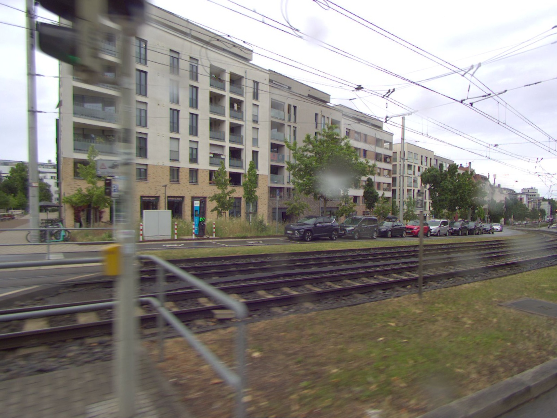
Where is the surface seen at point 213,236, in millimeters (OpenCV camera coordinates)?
(-3970, 1602, 20829)

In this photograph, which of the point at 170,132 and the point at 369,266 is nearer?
the point at 369,266

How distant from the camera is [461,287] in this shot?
6.68 meters

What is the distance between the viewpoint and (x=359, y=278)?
9015mm

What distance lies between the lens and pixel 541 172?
98.9 ft

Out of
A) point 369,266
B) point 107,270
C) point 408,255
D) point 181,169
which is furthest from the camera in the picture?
point 181,169

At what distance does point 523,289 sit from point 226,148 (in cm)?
3713

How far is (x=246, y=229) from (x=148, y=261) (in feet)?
67.6

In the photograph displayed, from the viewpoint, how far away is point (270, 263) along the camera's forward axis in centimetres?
1131

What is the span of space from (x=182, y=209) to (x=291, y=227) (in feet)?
60.5

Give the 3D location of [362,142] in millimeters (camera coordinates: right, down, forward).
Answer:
(16162, -12243, 66352)

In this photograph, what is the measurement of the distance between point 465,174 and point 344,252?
4831cm

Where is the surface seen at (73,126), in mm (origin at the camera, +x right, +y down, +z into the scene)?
(-18664, -7176, 30924)

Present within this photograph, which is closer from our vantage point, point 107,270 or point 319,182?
point 107,270

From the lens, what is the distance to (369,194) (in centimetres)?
3339

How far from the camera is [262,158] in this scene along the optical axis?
45.6m

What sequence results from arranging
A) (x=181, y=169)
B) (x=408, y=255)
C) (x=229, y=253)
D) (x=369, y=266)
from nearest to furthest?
(x=369, y=266)
(x=229, y=253)
(x=408, y=255)
(x=181, y=169)

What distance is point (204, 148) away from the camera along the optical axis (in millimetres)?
38572

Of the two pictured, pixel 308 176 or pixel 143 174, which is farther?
pixel 143 174

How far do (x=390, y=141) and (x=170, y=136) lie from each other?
54271 mm

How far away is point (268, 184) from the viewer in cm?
4653

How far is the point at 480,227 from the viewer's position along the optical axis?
51557 mm

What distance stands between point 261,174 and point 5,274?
38538 millimetres
